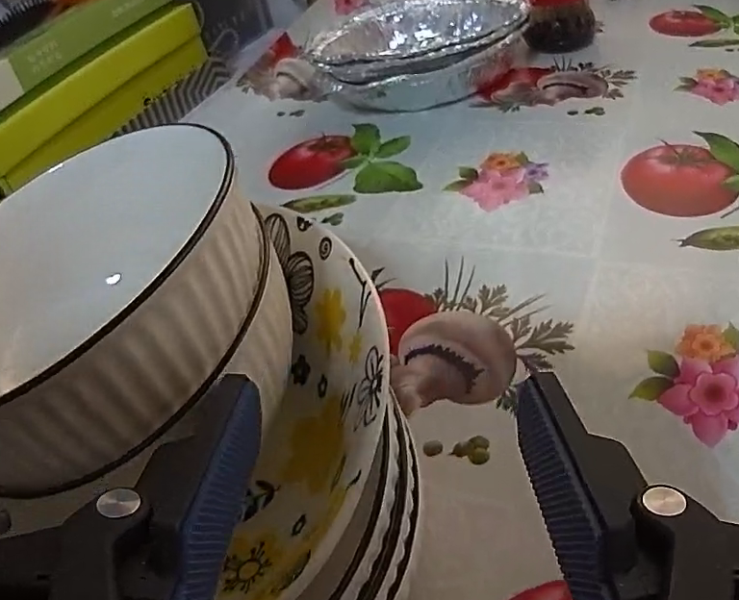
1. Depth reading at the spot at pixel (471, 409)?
229 millimeters
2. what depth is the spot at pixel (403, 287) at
291 millimeters
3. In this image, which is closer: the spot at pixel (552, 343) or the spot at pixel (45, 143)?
the spot at pixel (552, 343)
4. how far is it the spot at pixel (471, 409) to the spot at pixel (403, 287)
82 millimeters
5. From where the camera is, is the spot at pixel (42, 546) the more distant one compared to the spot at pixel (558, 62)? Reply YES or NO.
NO
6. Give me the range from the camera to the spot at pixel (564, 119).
361 millimeters
